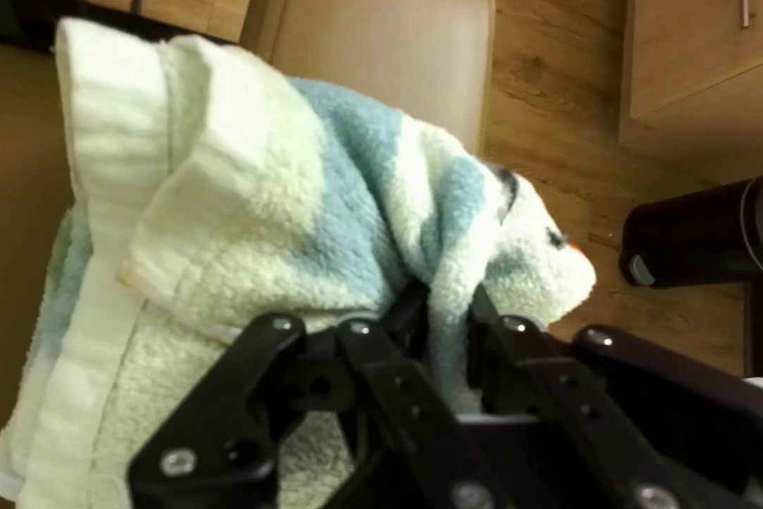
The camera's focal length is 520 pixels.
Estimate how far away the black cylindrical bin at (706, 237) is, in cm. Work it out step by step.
Physical span ≈ 19.0 cm
Edges: (705, 190), (712, 282)
Span in the image = √((712 − 705)² + (282 − 190)²) = 92 px
Distance = focal length × physical span ÷ span in the image = 520 × 19.0 ÷ 92 = 107.4 cm
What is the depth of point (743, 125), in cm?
107.2
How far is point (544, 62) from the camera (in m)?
1.178
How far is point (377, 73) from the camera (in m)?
0.204
